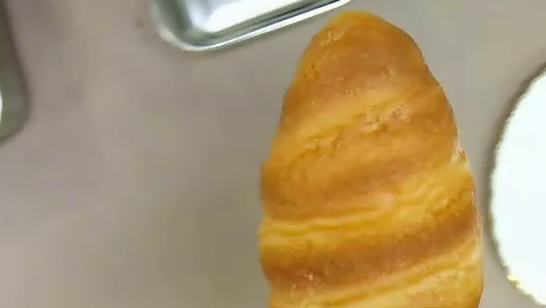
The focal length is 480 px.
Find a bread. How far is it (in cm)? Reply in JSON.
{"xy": [371, 231], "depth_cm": 10.0}
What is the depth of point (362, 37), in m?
0.10
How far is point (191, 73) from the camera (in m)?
0.30
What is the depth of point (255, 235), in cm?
32.5
